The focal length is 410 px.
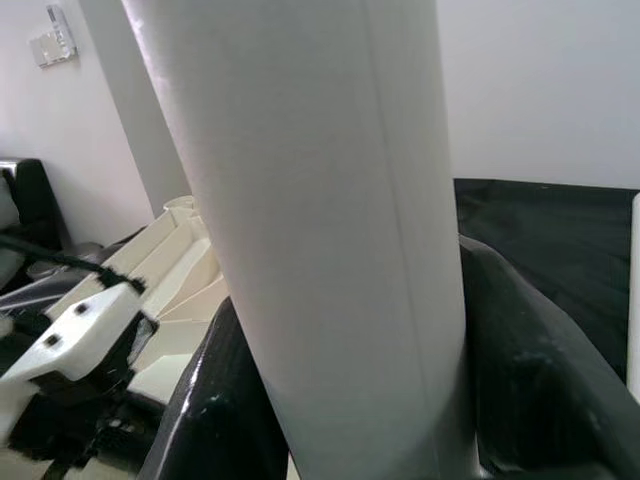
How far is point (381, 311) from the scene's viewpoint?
0.177 ft

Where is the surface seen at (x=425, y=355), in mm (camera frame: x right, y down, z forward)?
(15, 17, 57)

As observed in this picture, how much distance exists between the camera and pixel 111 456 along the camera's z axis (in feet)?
0.688

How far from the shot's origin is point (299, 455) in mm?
66

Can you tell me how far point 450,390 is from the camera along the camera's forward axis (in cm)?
6.1

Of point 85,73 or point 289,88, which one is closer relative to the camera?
point 289,88

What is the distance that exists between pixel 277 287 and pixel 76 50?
3.108 ft

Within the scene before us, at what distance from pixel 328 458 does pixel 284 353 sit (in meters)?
0.020

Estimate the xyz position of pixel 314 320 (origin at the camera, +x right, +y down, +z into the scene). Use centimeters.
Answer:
(-0.1, 1.1, 5.4)

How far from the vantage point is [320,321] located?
0.054m

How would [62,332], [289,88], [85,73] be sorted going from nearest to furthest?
1. [289,88]
2. [62,332]
3. [85,73]

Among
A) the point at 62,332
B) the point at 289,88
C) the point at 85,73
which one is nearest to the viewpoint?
the point at 289,88

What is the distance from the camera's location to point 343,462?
62 mm

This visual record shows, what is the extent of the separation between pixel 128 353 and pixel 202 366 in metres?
0.158

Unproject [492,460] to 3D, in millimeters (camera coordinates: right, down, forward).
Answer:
(26, 34, 61)

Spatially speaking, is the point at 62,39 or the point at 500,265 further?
the point at 62,39

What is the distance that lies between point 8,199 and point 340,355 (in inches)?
27.70

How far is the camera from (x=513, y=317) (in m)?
0.058

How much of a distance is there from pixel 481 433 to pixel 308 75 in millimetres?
59

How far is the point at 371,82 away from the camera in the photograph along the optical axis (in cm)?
5.5

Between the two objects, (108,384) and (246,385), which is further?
(108,384)

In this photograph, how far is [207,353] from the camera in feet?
0.209

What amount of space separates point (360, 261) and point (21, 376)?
0.184 metres
